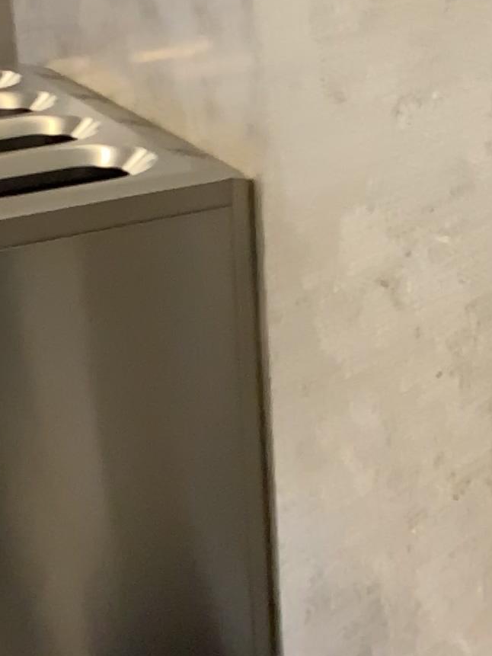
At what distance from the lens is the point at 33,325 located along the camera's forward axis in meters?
1.81

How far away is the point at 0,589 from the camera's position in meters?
1.94

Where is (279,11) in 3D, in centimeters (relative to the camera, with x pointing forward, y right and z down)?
(127, 4, -34)

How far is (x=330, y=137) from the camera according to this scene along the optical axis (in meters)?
1.24

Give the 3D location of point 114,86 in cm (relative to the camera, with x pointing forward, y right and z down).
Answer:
(237, -26, -48)

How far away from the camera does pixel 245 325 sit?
6.51ft

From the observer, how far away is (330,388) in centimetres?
137

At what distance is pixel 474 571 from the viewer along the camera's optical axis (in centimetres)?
118

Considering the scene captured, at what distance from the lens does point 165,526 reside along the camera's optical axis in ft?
6.68

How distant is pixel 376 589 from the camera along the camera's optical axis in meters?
1.38

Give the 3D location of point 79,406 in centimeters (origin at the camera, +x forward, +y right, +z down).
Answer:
(189, -25, 12)

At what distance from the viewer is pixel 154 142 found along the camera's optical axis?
2.25m
